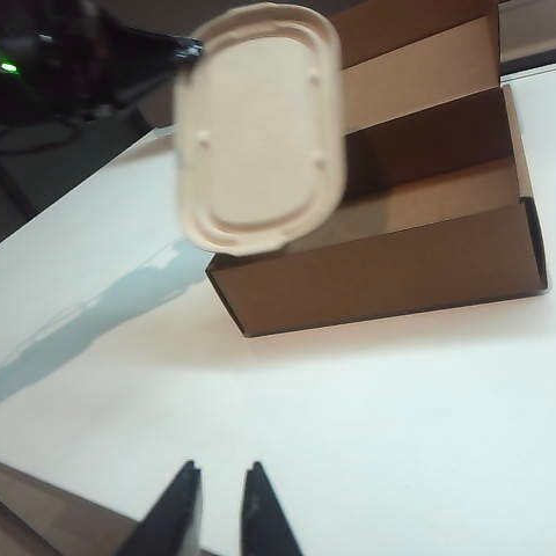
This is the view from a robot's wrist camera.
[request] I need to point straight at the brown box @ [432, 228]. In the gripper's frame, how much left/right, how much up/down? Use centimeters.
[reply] 9.1 to the right; 4.5 down
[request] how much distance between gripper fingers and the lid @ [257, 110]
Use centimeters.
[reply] 30.9
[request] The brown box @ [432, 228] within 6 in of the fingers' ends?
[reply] No.
